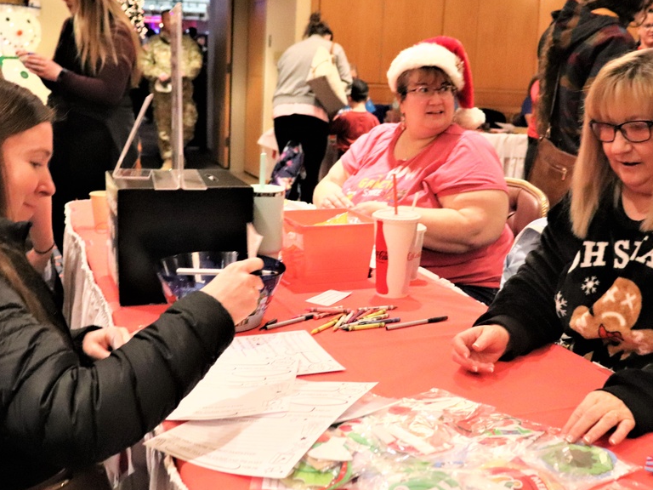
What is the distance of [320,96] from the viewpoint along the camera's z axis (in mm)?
5318

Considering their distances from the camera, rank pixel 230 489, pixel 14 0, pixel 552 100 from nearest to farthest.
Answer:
pixel 230 489 → pixel 552 100 → pixel 14 0

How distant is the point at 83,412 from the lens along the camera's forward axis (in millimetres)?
847

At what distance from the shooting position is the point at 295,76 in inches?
213

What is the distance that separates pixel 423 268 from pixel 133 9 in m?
7.68

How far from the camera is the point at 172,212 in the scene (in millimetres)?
1448

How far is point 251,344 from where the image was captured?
1261 millimetres

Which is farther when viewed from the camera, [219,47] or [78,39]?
[219,47]

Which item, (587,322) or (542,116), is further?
(542,116)

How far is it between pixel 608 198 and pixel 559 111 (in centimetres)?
149

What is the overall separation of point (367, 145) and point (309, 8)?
4593 mm

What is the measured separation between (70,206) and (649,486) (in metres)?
2.21

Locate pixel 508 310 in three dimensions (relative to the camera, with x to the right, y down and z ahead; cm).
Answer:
(33, 12, 130)

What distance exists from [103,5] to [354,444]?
108 inches

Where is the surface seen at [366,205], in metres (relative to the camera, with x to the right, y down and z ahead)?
(0.11, -0.11, 1.95)

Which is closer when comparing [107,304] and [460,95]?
[107,304]

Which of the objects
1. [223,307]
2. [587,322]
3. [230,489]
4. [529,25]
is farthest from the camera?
[529,25]

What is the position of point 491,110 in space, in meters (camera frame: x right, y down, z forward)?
(1.69, -1.38, 7.24)

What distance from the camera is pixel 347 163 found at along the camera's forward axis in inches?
95.2

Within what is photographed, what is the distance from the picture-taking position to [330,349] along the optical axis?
1258mm

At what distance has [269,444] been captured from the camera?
90 centimetres

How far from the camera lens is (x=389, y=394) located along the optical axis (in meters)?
1.06

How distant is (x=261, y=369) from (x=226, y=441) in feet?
0.75
